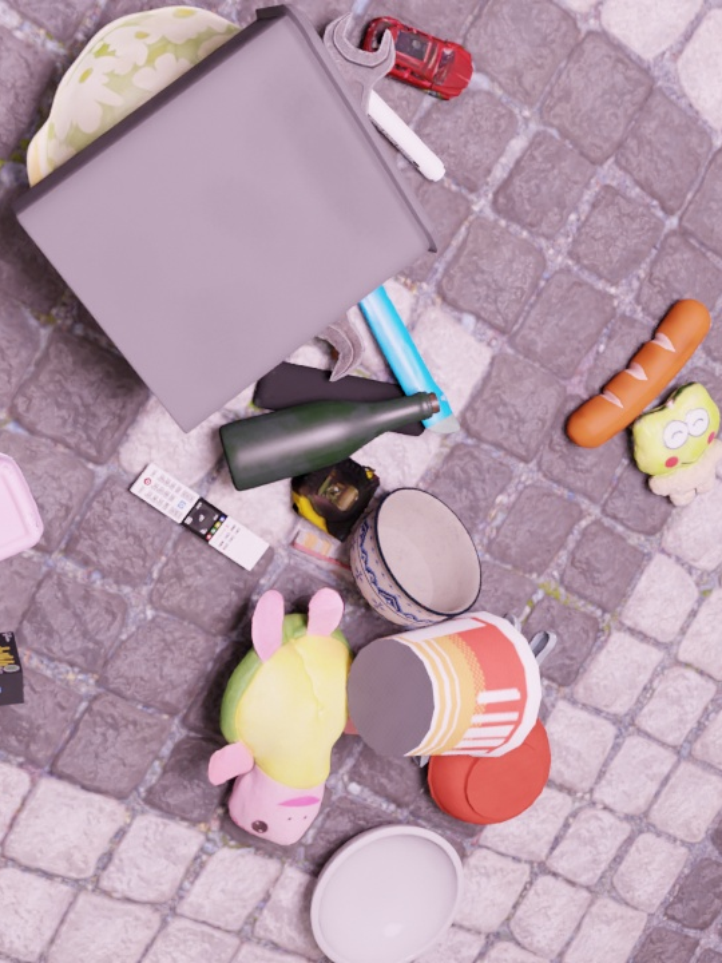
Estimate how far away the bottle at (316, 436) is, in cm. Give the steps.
Edge pixels: (224, 459), (440, 404)
Actual span across the line of sight: about 17.6 cm
Span in the image = sqrt((440 - 224)^2 + (459 - 404)^2) = 223 px
Focal length: about 1230 px
Distance from the camera = focal length * actual span / span in the image = 1230 * 17.6 / 223 = 97.1 cm
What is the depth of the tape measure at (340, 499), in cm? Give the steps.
Edge pixels: (352, 459), (309, 522)
Actual span across the line of sight: about 6.3 cm
Span in the image = sqrt((352 - 309)^2 + (522 - 459)^2) = 76 px
Distance from the camera = focal length * actual span / span in the image = 1230 * 6.3 / 76 = 102.0 cm
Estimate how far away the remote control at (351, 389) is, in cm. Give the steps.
Edge pixels: (252, 396), (424, 426)
Actual span across the line of sight: about 14.2 cm
Span in the image = sqrt((424 - 252)^2 + (426 - 396)^2) = 175 px
Distance from the camera = focal length * actual span / span in the image = 1230 * 14.2 / 175 = 99.8 cm
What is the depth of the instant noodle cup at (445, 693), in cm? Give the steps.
Edge pixels: (347, 683), (542, 683)
Actual span across the line of sight: about 16.2 cm
Span in the image = 542 - 347 = 195 px
Distance from the camera = focal length * actual span / span in the image = 1230 * 16.2 / 195 = 102.2 cm
